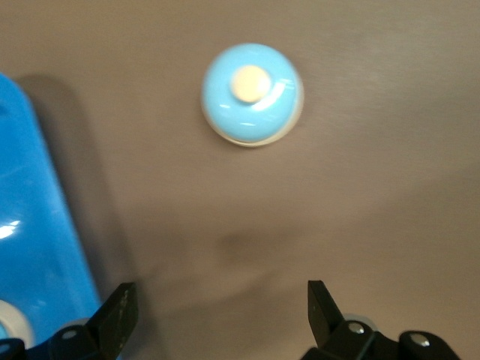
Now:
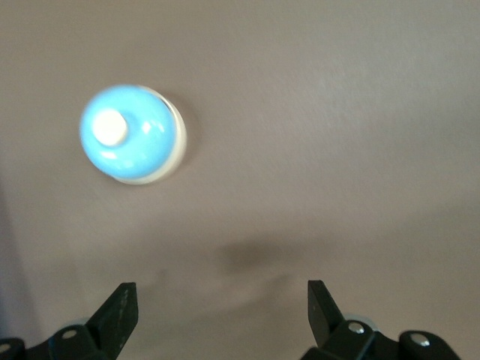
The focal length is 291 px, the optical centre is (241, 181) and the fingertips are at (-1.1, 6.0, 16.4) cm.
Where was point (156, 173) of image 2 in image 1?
[273, 136]
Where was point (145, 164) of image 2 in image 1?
[268, 124]
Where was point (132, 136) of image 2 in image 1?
[266, 95]
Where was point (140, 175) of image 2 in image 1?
[258, 136]
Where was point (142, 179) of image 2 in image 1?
[258, 141]
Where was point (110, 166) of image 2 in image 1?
[231, 123]
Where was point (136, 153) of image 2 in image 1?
[264, 112]
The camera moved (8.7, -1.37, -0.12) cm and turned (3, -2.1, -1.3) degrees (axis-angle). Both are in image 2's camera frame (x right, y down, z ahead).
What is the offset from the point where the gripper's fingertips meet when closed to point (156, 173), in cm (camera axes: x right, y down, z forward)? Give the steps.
In image 1: (273, 136)
Lens distortion: small
With the camera's turn undone = (273, 136) rotated by (-3, 2.1, 1.3) degrees = (284, 152)
Shift in x = 284 − 156 = 128 px
Pixels from centre = 284 − 241 = 43 px
Depth = (focal length × move right − pixels from centre × move ahead) / shift = (291 × 8.7 − 43 × (-0.12)) / 128 = (2531.7 − (-5.16)) / 128 = 2536.86 / 128 = 19.8 cm
Right of the camera = (x − centre x) × depth / focal length = (156 − 241) × 19.8 / 291 = -5.8 cm
Down from the camera = (y − centre y) × depth / focal length = (173 − 181) × 19.8 / 291 = -0.5 cm
Offset = (right, down, depth) − fingertips = (-5.8, -0.5, 19.8) − (-1.1, 6.0, 16.4) = (-4.7, -6.5, 3.4) cm
Between the fingers? no
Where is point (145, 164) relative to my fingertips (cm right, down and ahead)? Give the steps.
In image 1: (268, 124)
Lens distortion: small
With the camera's turn undone = (268, 124) rotated by (-3, 2.1, 1.3) degrees = (280, 140)
Shift in x = 280 − 145 = 135 px
Pixels from centre = 280 − 241 = 39 px
Depth = (focal length × move right − pixels from centre × move ahead) / shift = (291 × 8.7 − 39 × (-0.12)) / 135 = (2531.7 − (-4.68)) / 135 = 2536.38 / 135 = 18.8 cm
Right of the camera = (x − centre x) × depth / focal length = (145 − 241) × 18.8 / 291 = -6.2 cm
Down from the camera = (y − centre y) × depth / focal length = (164 − 181) × 18.8 / 291 = -1.1 cm
Offset = (right, down, depth) − fingertips = (-6.2, -1.1, 18.8) − (-1.1, 6.0, 16.4) = (-5.1, -7.1, 2.4) cm
Between the fingers? no
